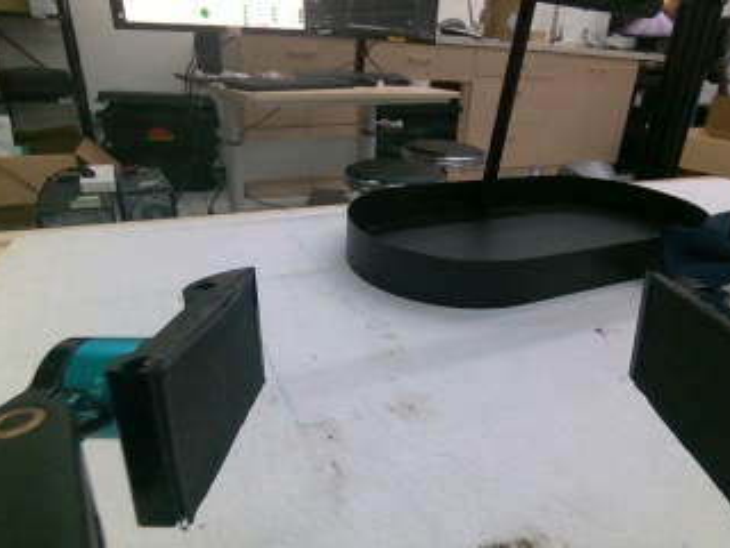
Q: Find the distance between the tray at 487,275 and the camera. Give it in m.
A: 0.27 m.
Q: What's the range from the camera to pixel 215,524, in m?
A: 0.16 m.
Q: I'm trying to figure out if pixel 80,222 or pixel 274,437 is closer to the camera. Which?
A: Pixel 274,437.
